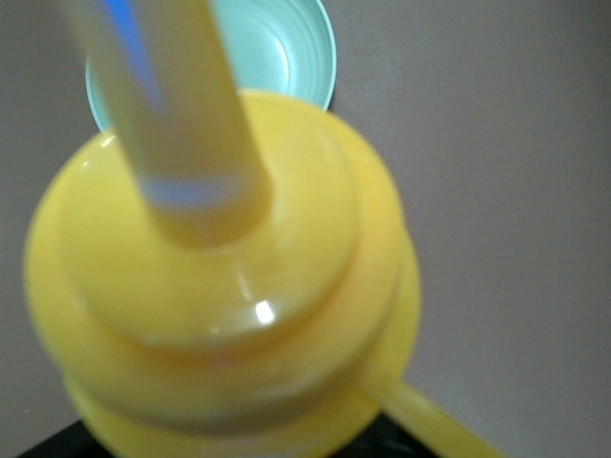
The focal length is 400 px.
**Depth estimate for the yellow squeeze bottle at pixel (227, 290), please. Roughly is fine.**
Around 89 mm

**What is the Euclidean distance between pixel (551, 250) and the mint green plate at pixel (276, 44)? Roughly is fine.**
Around 278 mm

